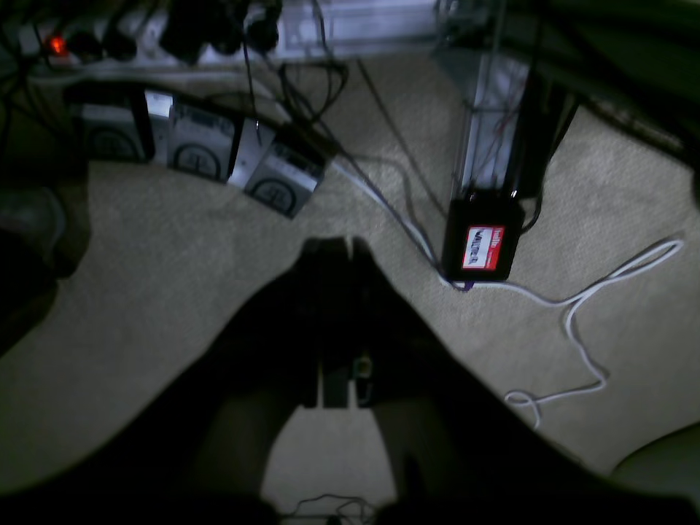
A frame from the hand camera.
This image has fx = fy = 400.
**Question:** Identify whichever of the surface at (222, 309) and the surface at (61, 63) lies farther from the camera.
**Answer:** The surface at (222, 309), it's more distant.

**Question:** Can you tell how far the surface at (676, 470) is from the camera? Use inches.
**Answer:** Around 38.2in.

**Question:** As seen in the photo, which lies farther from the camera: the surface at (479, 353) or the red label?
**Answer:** The surface at (479, 353).

